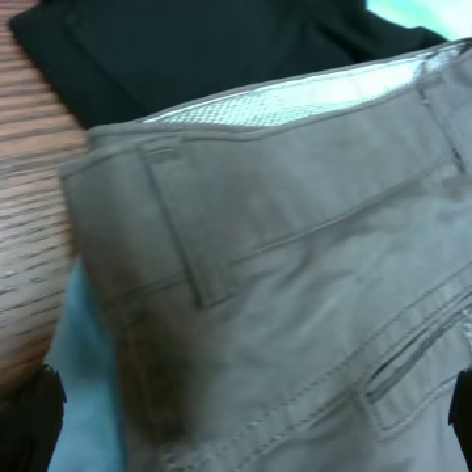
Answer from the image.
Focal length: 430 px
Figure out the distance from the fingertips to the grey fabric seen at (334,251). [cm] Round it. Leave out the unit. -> 6
